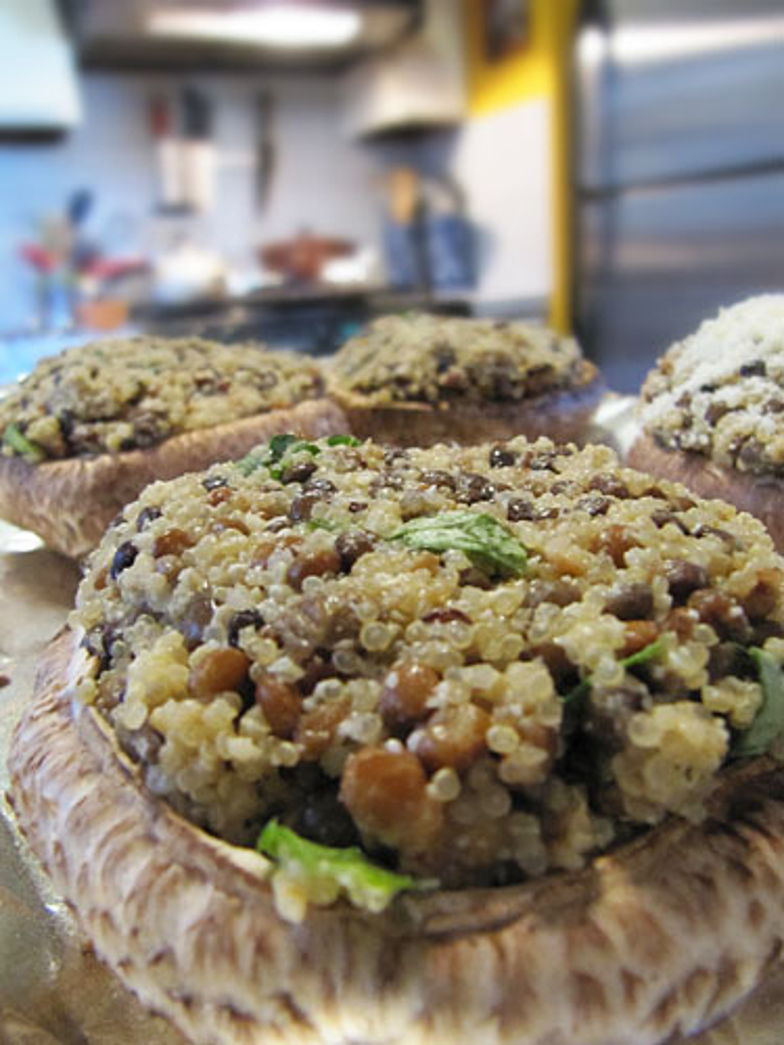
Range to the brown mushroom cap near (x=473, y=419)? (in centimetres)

I'd say 42.3cm.

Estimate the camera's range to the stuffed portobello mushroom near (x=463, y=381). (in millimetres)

I'd say 427mm.

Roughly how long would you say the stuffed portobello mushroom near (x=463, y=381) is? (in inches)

Maybe 3.1in.

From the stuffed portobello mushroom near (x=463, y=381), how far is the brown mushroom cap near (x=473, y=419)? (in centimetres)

Roughly 1.2cm in a straight line.

